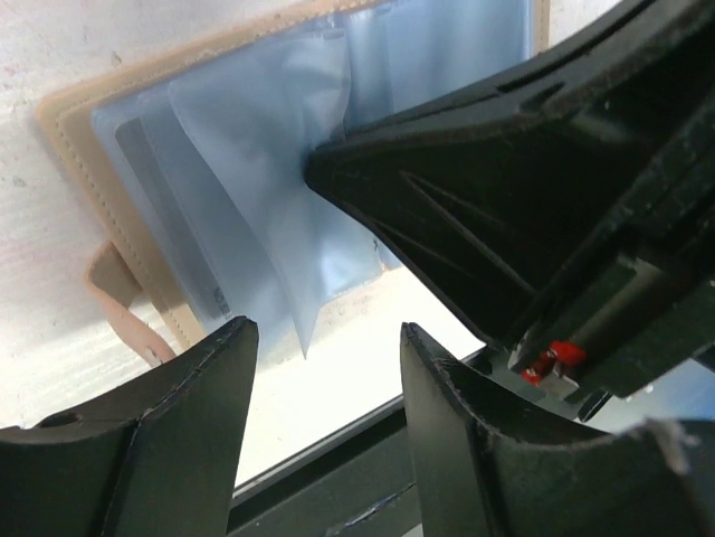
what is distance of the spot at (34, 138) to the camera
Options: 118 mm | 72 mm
118 mm
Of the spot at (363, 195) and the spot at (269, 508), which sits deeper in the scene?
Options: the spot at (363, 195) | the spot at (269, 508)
the spot at (269, 508)
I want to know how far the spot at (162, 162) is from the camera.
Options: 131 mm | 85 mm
131 mm
